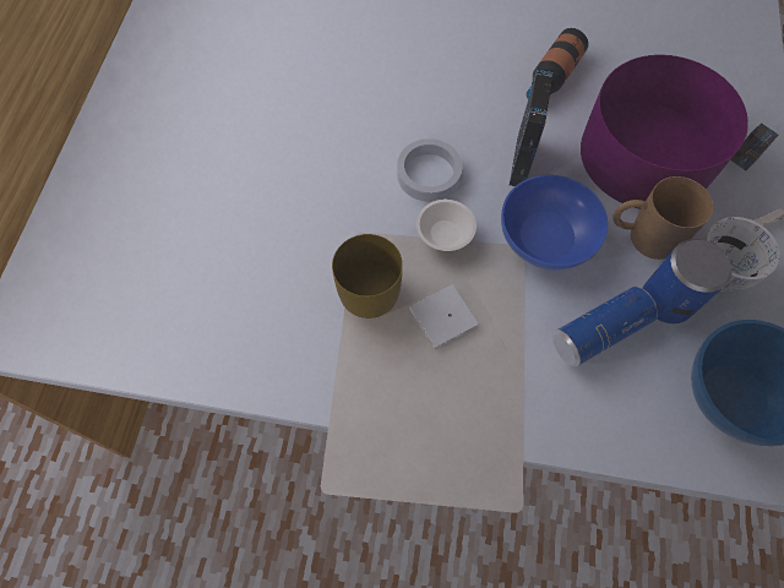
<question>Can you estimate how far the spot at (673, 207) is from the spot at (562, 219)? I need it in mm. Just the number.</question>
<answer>153</answer>
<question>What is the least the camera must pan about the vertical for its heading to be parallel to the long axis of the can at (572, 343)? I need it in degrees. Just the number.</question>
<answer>60</answer>
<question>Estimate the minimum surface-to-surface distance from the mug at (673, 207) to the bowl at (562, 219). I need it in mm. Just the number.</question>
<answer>10</answer>
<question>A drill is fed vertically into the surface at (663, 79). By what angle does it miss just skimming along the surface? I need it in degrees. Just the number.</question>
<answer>1</answer>
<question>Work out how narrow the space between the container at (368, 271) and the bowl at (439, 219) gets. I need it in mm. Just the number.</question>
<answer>53</answer>
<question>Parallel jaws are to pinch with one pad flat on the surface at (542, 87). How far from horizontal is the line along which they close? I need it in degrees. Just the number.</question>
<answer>89</answer>
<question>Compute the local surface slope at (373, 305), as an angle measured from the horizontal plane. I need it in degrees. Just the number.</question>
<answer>88</answer>
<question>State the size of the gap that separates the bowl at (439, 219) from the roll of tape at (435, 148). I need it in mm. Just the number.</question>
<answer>20</answer>
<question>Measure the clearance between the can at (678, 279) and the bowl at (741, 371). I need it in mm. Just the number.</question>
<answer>36</answer>
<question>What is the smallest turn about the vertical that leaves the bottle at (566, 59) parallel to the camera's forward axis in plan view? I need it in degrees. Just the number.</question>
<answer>32</answer>
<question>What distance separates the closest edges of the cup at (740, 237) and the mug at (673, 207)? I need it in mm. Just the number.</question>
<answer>10</answer>
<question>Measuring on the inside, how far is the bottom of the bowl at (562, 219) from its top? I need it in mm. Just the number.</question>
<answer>44</answer>
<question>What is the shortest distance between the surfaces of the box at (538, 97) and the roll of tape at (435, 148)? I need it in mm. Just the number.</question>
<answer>73</answer>
